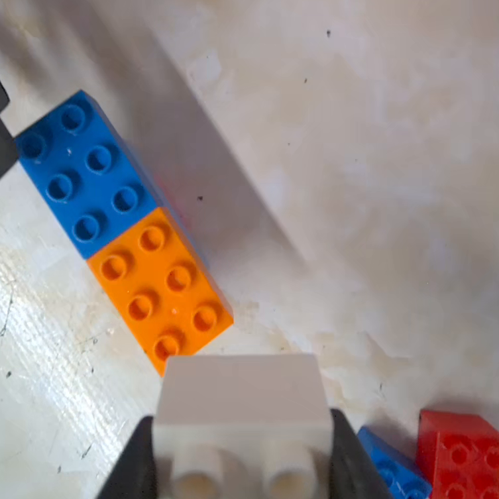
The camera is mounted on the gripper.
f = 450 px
Question: Determine whether the blue square brick seen at [76, 158] is wider than 15 mm. (Y/N)
Answer: Y.

Question: I'd like to know the distance between the blue square brick seen at [76, 158] and the white studded plastic brick seen at [244, 412].
Answer: 108 mm.

Question: What is the true length of the blue square brick seen at [76, 158], not its size in pixels?
Answer: 47 mm.

Question: What's the depth to the white studded plastic brick seen at [244, 412]?
Answer: 80 mm.

